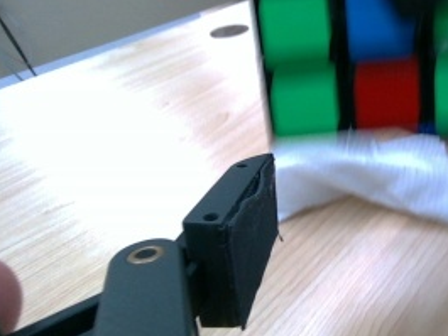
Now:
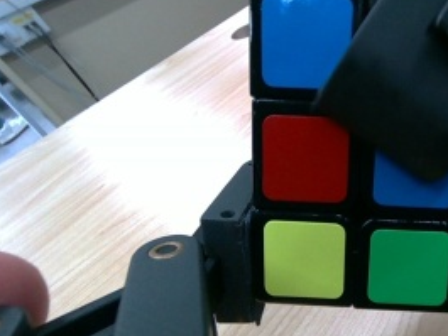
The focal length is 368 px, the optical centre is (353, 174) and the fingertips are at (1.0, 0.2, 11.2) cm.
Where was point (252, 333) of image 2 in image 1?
[218, 333]
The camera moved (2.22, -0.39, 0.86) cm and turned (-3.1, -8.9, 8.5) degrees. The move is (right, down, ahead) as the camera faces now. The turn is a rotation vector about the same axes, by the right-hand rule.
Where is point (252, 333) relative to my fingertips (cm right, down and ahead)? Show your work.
In image 1: (218, 333)
Lens distortion: small
Without the rotation = (218, 333) rotated by (3.1, 8.9, -8.5) degrees = (303, 317)
Disparity in x = 303 - 252 = 51 px
Pixels from centre = 303 - 353 = -50 px
Depth = (focal length * move right - pixels from centre * move ahead) / disparity = (368 * 2.22 - (-50) * 0.86) / 51 = (816.96 - (-43)) / 51 = 859.96 / 51 = 16.9 cm
Right of the camera = (x - centre x) * depth / focal length = (252 - 353) * 16.9 / 368 = -4.6 cm
Down from the camera = (y - centre y) * depth / focal length = (333 - 174) * 16.9 / 368 = 7.3 cm
Offset = (right, down, depth) - fingertips = (-4.6, 7.3, 16.9) - (1.0, 0.2, 11.2) = (-5.6, 7.1, 5.7) cm
Would closing now pinch that exact spot? no
